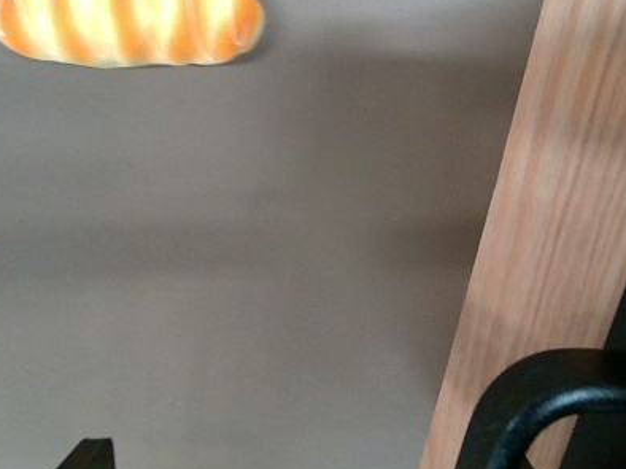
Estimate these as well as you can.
Operator: My fingers vs the handle bar seen at (512, 442): how far apart, left to right?
Robot: right: 4.9 cm
Operator: Checking: how far is the handle bar seen at (512, 442) from my camera right now?
Robot: ~13.0 cm
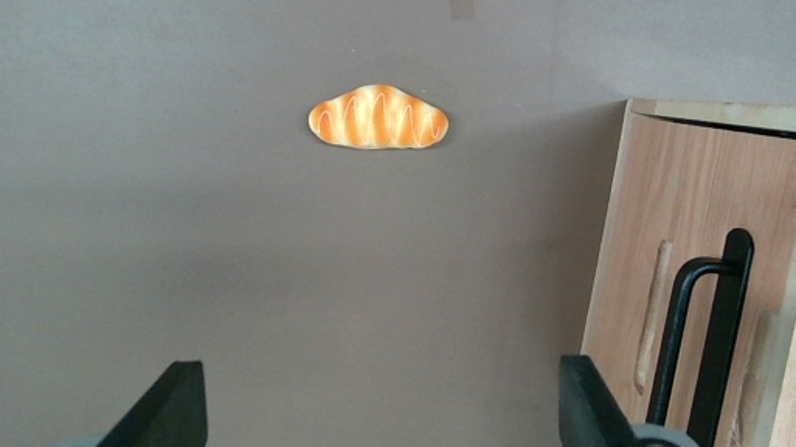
Operator: My fingers vs the black handle: how far apart, left to right?
Robot: right: 18.9 cm
Operator: Checking: how far is the top drawer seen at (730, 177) from my camera right now?
Robot: ~37.9 cm
